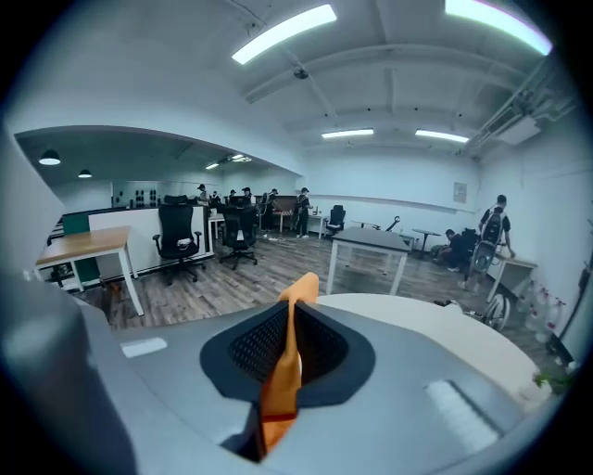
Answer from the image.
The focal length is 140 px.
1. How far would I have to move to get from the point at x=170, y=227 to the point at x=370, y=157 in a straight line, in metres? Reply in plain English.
The Euclidean distance from the point at x=170, y=227 to the point at x=370, y=157 measures 5.13m.
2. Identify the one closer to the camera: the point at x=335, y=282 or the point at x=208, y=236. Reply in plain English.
Measured from the camera, the closer of the point at x=335, y=282 and the point at x=208, y=236 is the point at x=335, y=282.
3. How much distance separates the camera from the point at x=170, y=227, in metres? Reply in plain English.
Along the camera's viewing axis, the point at x=170, y=227 is 1.63m out.
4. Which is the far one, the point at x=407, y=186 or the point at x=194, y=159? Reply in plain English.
Of the point at x=407, y=186 and the point at x=194, y=159, the more distant from the viewpoint is the point at x=194, y=159.
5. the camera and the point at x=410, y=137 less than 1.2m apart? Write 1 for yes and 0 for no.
0
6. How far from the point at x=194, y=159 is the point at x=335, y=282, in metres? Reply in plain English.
The actual distance between the point at x=335, y=282 and the point at x=194, y=159 is close to 7.51m.
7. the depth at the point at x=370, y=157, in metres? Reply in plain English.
From the lens, the point at x=370, y=157 is about 3.70m away.
